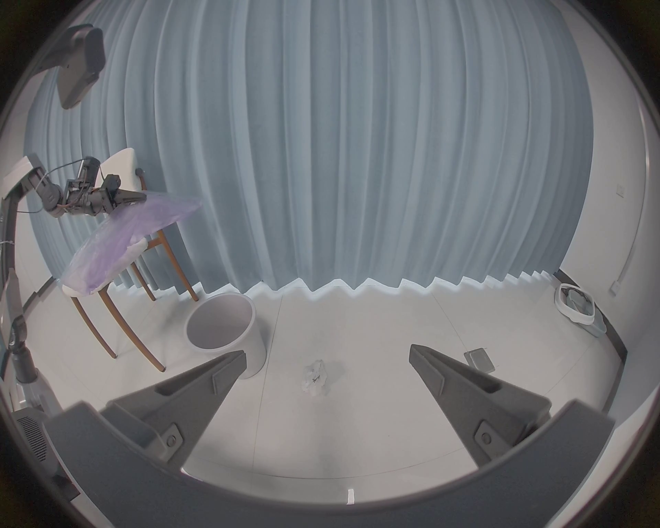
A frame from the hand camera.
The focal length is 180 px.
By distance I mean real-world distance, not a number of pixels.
Operator: Tell me the distance between the point at (x=189, y=296) and the point at (x=357, y=210).
Robot: 100.2 cm
Operator: does the camera sit more than 200 cm from the point at (x=468, y=263)
True or false?
Robot: false
Operator: nearer the camera? the point at (x=357, y=210) or the point at (x=189, y=296)
Robot: the point at (x=357, y=210)
Operator: Work out which of the point at (x=366, y=388) and the point at (x=326, y=326) is closer to the camera.
Robot: the point at (x=366, y=388)
Operator: Report the depth value at the point at (x=224, y=322).
Robot: 57.4 cm
